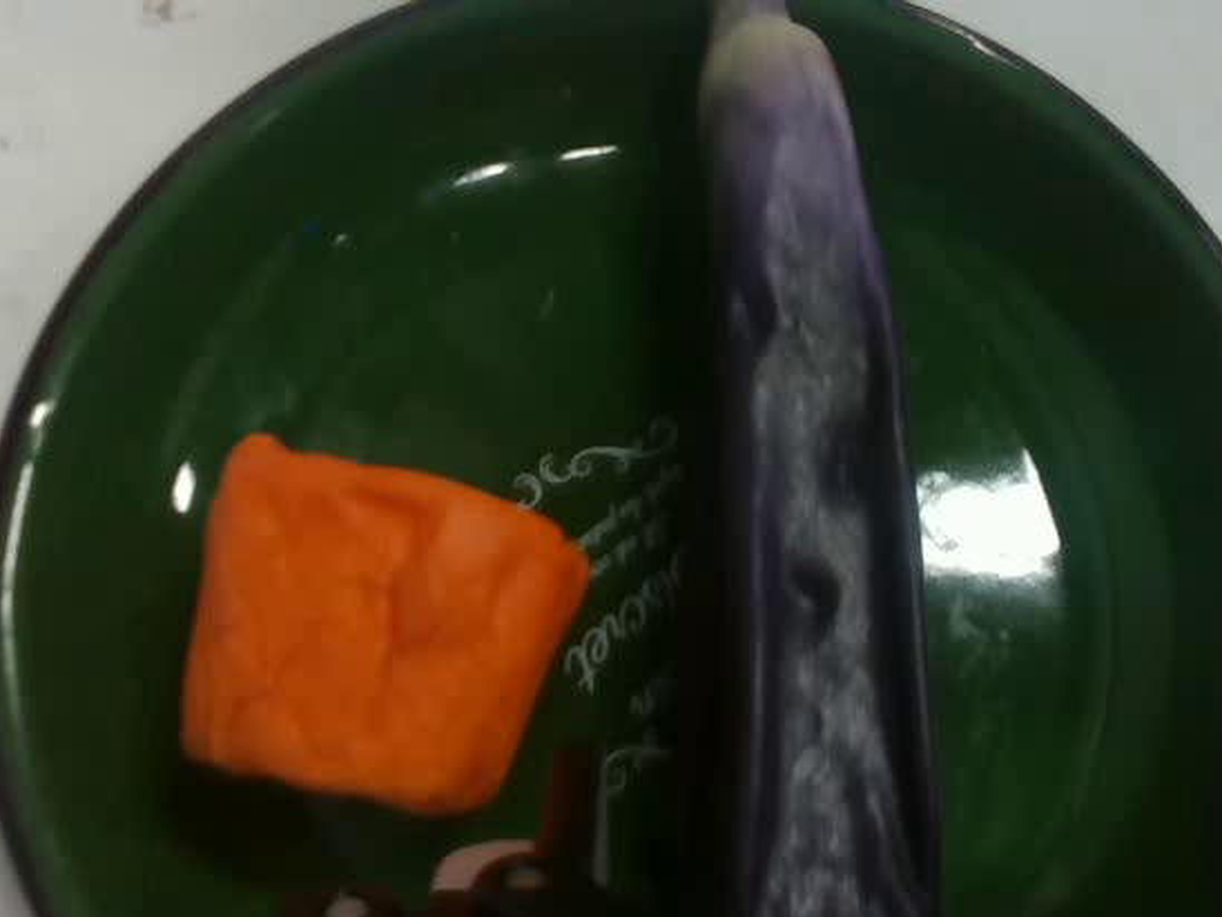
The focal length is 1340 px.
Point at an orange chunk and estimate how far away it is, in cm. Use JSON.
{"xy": [380, 648], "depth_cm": 19.0}
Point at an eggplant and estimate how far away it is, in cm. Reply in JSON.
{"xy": [817, 581], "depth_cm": 20.6}
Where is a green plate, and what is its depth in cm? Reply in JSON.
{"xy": [1122, 313], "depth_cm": 25.4}
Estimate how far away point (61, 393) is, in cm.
22.3
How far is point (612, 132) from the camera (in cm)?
26.3
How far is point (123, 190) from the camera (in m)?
0.268
